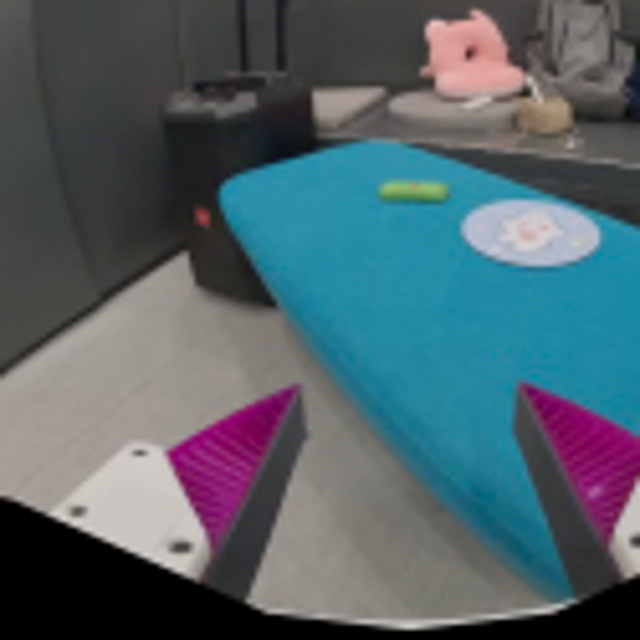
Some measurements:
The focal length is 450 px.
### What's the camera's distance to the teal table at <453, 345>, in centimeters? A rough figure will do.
The teal table at <453, 345> sits about 43 centimeters away.

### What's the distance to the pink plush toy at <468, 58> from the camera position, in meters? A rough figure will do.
The pink plush toy at <468, 58> sits about 1.24 meters away.

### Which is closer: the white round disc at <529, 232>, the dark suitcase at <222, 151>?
It's the white round disc.

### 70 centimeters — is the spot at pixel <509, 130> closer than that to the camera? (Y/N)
N

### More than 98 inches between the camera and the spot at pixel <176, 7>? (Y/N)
N

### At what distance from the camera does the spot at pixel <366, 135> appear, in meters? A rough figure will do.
1.09 meters from the camera.

